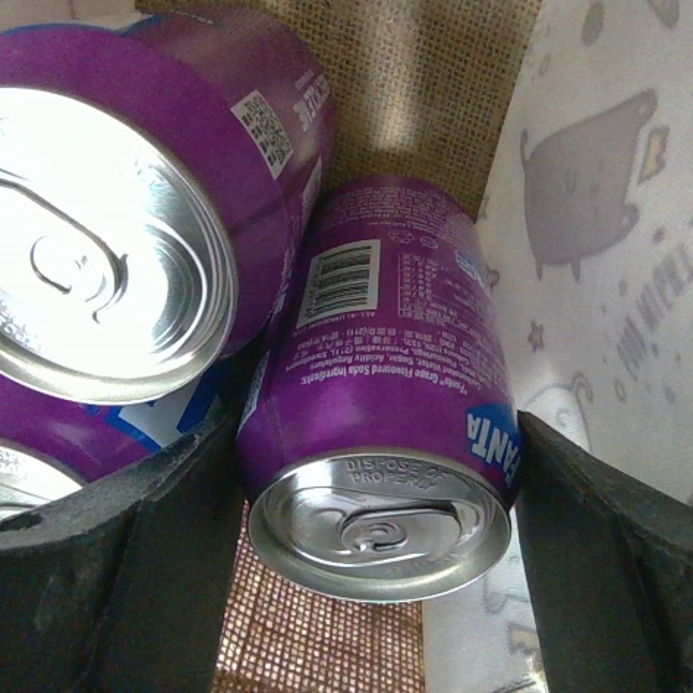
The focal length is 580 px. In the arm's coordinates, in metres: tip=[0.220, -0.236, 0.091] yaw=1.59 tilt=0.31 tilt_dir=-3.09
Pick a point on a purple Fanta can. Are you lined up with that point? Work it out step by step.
Purple Fanta can: pixel (383, 371)
Going straight down, the gripper lands at: (393, 417)
Offset right in the picture ≈ -0.001 m
Offset up in the picture ≈ 0.035 m
Picture right, in the arm's axes = (cos(yaw), sin(yaw)) = (cos(1.59), sin(1.59)) = (-0.019, 1.000)
Picture up, in the arm's axes = (-sin(yaw), cos(yaw)) = (-1.000, -0.019)
Move = offset right × picture right + offset up × picture up = -0.001 × (-0.019, 1.000) + 0.035 × (-1.000, -0.019) = (-0.035, -0.002) m
Target = tip + move = (0.220, -0.236) + (-0.035, -0.002) = (0.185, -0.238) m
Length of the move = √((-0.035)² + (-0.002)²) = 0.035 m
Lined up (within 0.02 m)? 0.035 ≥ 0.02, so no
